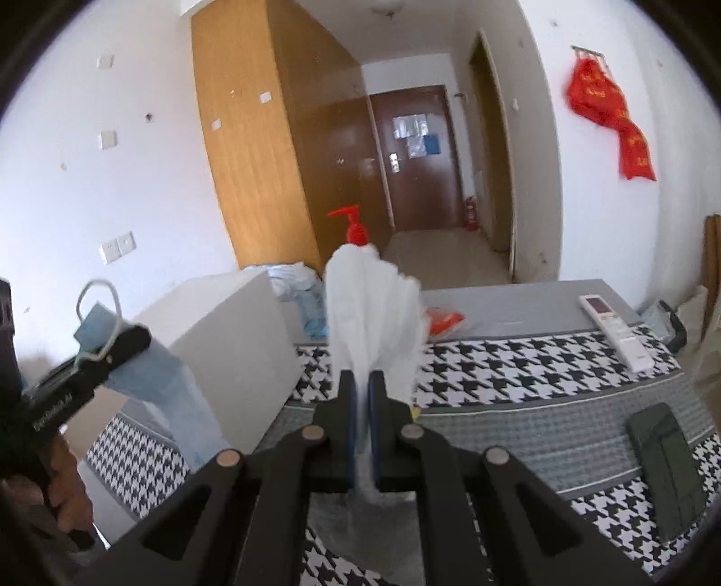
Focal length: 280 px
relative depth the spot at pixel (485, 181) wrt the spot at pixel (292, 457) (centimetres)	243
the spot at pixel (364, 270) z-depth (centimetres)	14
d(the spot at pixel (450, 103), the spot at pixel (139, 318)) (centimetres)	391
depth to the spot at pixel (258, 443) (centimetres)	27
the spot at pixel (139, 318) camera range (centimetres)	28
